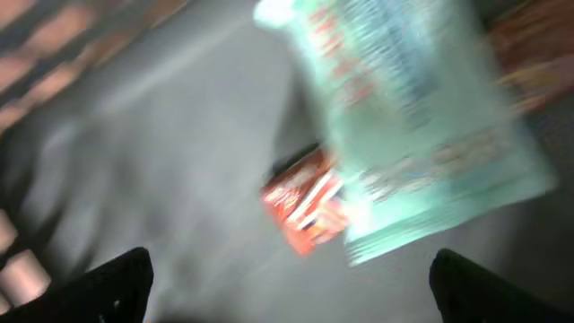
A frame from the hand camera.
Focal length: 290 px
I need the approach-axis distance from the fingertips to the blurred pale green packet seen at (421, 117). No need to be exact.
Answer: Estimated 0.04 meters.
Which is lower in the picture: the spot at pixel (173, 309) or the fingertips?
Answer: In the picture, the spot at pixel (173, 309) appears lower than the fingertips.
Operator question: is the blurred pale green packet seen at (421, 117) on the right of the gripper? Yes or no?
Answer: Yes
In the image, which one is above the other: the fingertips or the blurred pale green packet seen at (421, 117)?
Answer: In the image, the blurred pale green packet seen at (421, 117) is above the fingertips.
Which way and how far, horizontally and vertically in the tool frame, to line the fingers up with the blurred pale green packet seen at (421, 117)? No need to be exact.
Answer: Go 0.05 meters to the right and 0.04 meters up.
